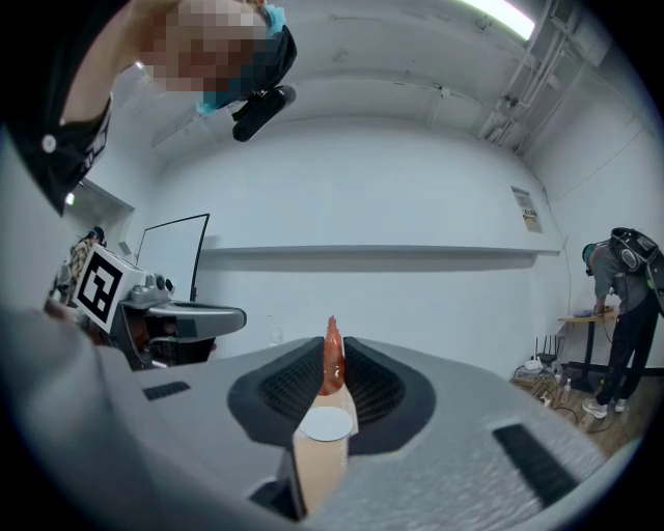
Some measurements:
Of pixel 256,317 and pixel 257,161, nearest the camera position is pixel 256,317.
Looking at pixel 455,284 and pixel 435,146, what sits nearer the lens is pixel 455,284.
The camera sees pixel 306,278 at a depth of 114.1 centimeters.
